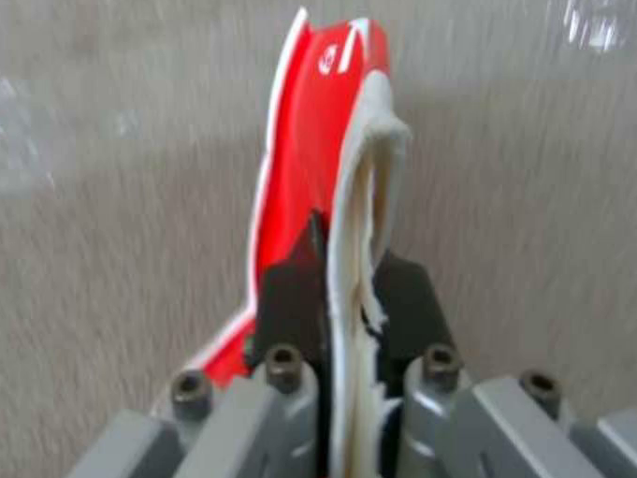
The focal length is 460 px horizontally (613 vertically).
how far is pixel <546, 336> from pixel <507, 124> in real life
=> I get 6 cm.
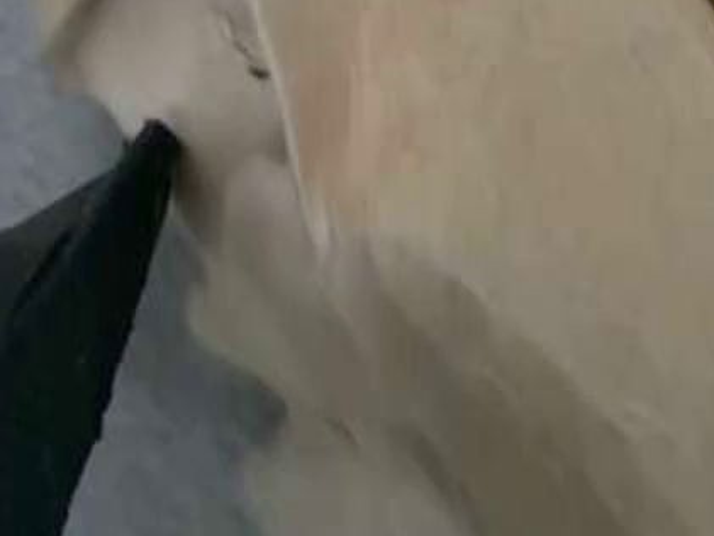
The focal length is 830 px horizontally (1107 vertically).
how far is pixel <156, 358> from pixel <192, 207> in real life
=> I get 2 cm.
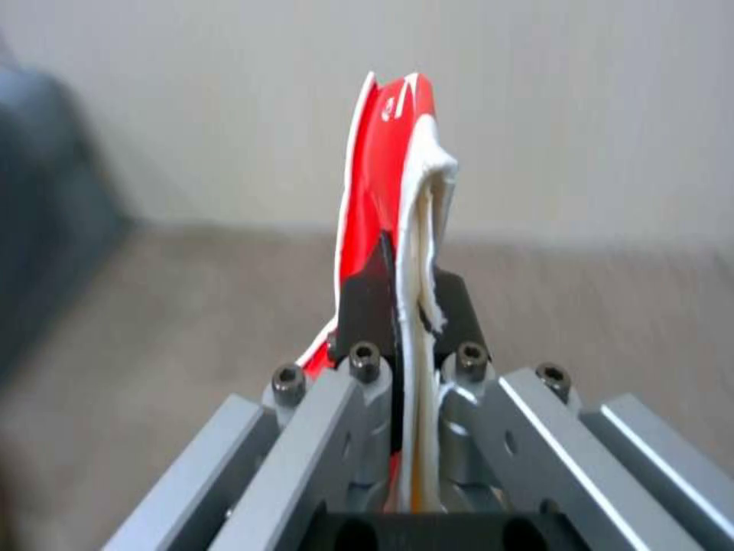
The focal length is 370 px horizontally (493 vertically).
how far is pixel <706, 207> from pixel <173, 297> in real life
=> I get 91 cm.
